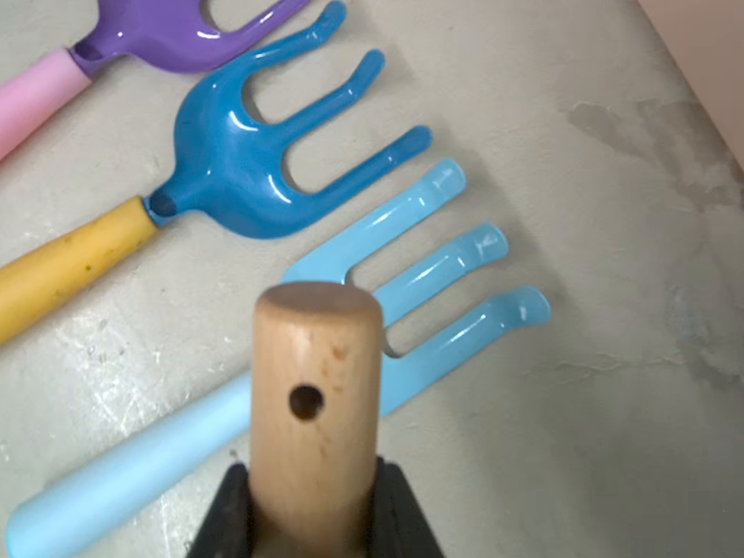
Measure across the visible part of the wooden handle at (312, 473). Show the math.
Real size ≈ 1.9 cm
Opposite edges: (250, 471), (374, 475)
Size in pixels = √((374 - 250)² + (475 - 471)²) = 124 px
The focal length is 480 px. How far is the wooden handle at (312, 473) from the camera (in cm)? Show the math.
Depth = focal length · real size / size in pixels = 480 · 1.9 / 124 = 7.4 cm
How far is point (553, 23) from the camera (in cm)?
21.5
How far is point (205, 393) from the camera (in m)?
0.199
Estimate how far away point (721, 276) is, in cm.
19.7
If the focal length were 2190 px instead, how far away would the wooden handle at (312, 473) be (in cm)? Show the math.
Depth = focal length · real size / size in pixels = 2190 · 1.9 / 124 = 33.6 cm
